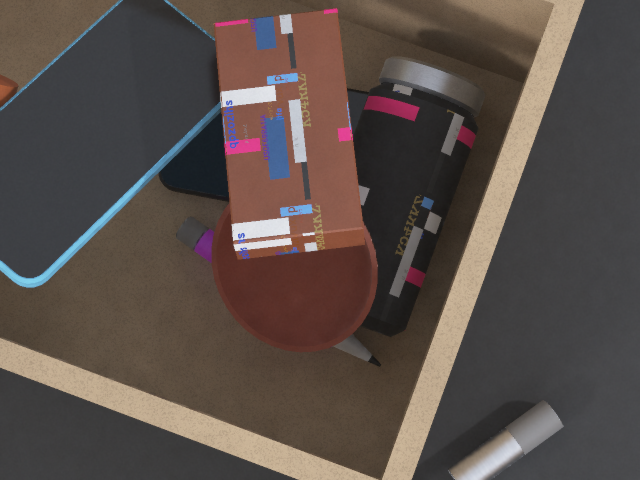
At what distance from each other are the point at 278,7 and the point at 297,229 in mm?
222

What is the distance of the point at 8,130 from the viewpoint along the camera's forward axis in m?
0.82

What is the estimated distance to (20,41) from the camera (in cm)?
97.7

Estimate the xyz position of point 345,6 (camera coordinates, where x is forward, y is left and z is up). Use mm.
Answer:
(942, -14, 128)

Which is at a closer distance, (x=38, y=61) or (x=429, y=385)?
(x=429, y=385)

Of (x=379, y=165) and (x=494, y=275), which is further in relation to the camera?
(x=494, y=275)

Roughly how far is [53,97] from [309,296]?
6.62 inches

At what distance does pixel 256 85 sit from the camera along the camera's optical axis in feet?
2.69

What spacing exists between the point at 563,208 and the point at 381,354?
131mm

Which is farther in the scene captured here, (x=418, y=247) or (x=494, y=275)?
(x=494, y=275)

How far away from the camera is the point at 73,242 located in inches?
31.62

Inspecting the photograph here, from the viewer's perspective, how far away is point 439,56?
96.8cm

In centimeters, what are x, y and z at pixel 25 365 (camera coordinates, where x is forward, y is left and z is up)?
(78.4, 13.5, -5.7)

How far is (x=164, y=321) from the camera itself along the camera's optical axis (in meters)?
0.95

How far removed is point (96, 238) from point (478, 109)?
226 mm

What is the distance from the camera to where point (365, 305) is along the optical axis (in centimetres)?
85.8

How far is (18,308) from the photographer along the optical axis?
956 millimetres
